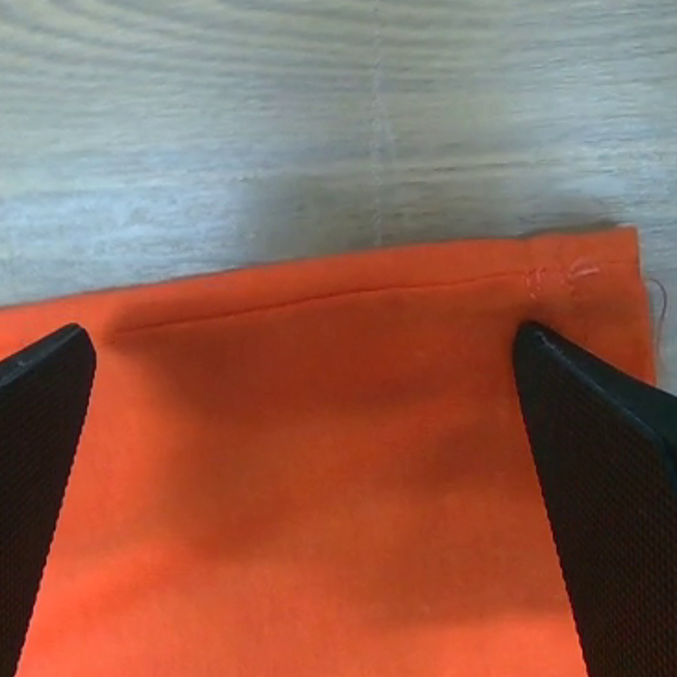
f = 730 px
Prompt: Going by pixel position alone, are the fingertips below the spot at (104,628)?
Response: no

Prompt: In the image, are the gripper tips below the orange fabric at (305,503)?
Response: no

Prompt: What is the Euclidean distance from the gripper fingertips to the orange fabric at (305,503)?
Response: 4.0 centimeters

